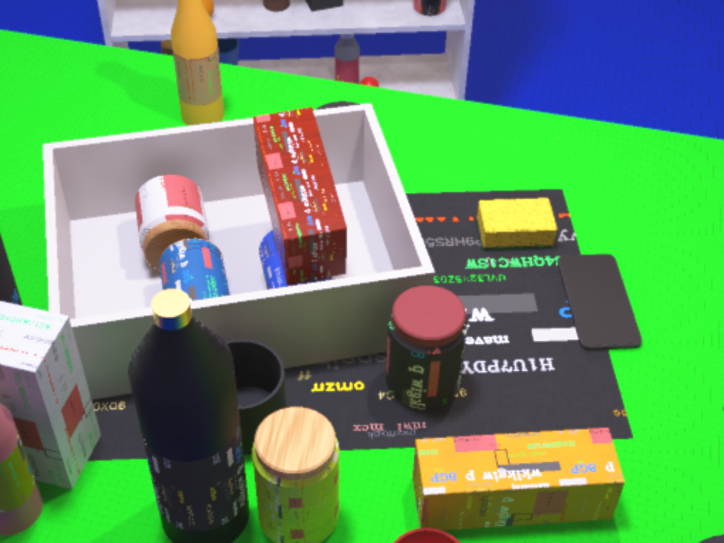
The camera's distance to the surface at (602, 286) comes out to 129 cm.
A straight line from the jar seen at (296, 476) to the box seen at (517, 479) would be 22 cm long.
The z-distance from the camera to the phone seen at (599, 302) is 127 cm.
